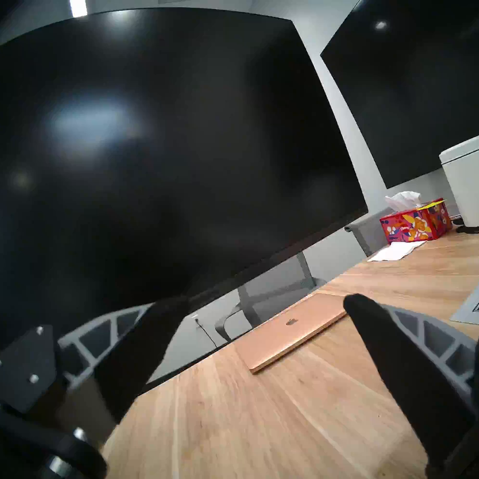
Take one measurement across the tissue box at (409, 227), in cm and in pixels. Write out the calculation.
Real size ≈ 24.7 cm
Opposite edges: (385, 235), (448, 215)
Size in pixels = sqrt((448 - 385)^2 + (235 - 215)^2) = 66 px
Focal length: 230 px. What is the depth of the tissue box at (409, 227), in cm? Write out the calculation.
Distance = focal length * real size / size in pixels = 230 * 24.7 / 66 = 86.1 cm
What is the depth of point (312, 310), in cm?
62.2
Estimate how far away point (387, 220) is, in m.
0.937
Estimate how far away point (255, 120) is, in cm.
28.7
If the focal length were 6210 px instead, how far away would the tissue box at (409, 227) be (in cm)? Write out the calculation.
Distance = focal length * real size / size in pixels = 6210 * 24.7 / 66 = 2324.0 cm
